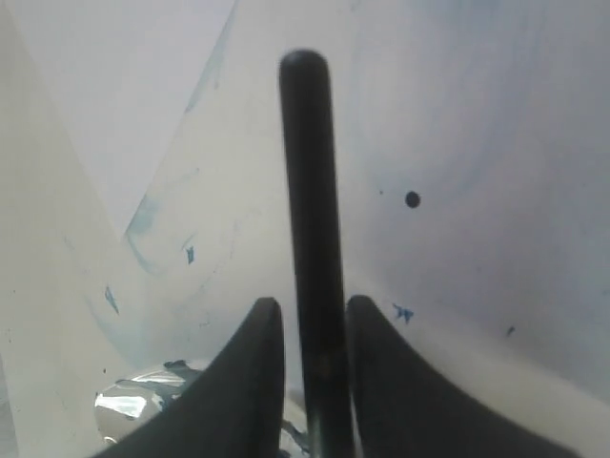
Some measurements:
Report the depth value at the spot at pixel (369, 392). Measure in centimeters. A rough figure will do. 9 cm
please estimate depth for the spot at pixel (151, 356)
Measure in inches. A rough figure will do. 11 in
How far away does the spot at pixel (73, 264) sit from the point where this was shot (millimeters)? 337 mm
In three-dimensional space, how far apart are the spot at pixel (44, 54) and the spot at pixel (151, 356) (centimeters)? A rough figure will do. 19 cm
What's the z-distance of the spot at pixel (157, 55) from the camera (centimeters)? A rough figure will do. 19 cm
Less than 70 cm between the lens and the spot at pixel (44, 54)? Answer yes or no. yes
